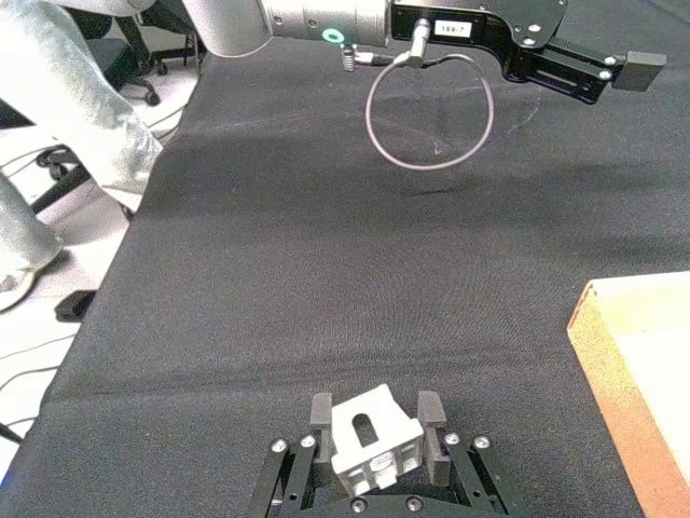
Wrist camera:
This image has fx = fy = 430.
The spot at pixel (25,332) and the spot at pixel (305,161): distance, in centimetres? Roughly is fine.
122 centimetres

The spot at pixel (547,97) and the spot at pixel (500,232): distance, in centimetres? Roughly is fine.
18 centimetres

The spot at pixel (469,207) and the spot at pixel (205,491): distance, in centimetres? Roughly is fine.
23 centimetres

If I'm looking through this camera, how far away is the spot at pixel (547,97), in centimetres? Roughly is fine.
38 centimetres

